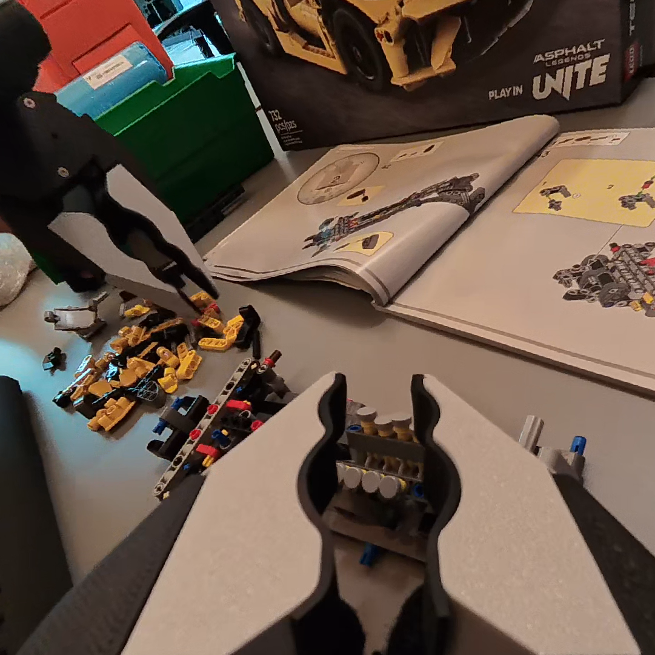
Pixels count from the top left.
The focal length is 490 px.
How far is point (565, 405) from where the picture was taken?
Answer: 19.3 centimetres
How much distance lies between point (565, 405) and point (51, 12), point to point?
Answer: 149.1 centimetres
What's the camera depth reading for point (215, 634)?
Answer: 6.1 centimetres
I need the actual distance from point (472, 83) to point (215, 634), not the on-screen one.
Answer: 45.3 centimetres
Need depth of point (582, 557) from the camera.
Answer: 6.7 centimetres
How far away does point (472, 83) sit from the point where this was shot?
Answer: 42.9 centimetres
